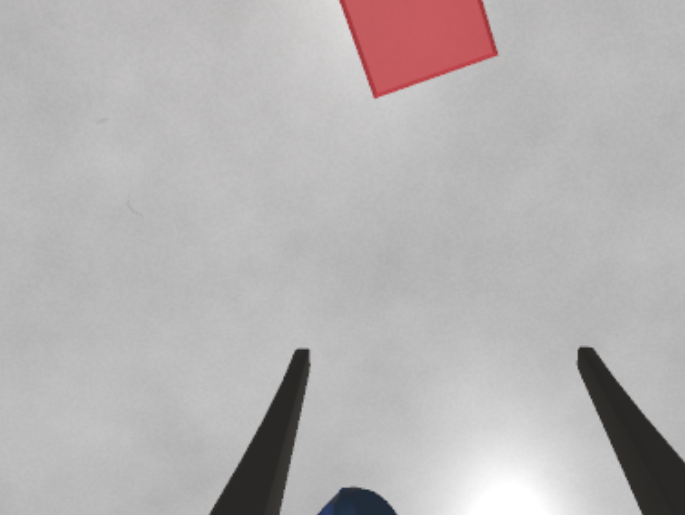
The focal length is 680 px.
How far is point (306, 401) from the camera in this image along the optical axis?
19.4 cm

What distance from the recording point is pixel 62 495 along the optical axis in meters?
0.209

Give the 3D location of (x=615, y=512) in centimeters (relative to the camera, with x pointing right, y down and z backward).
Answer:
(8.1, 7.5, -20.4)

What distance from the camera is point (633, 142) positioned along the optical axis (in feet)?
0.533

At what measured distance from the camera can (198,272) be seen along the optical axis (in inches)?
7.12

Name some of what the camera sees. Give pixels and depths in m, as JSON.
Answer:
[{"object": "cube", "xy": [415, 10], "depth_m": 0.129}]

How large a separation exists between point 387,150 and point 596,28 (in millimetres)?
57

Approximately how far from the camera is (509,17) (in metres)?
0.153

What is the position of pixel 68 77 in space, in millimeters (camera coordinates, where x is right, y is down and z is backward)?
(-64, -43, -163)

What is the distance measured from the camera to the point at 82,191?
0.174 metres

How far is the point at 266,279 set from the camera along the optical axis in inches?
7.11

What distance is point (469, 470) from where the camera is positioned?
0.200 m
